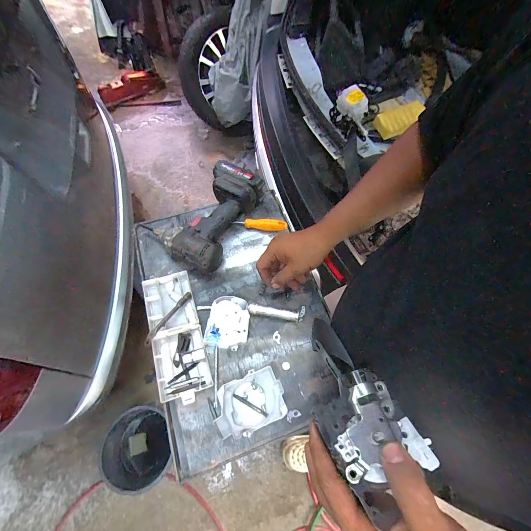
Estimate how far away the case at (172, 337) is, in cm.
50.3
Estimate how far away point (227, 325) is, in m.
0.490
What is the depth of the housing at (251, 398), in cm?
44.9
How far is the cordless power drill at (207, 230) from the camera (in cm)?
57.4
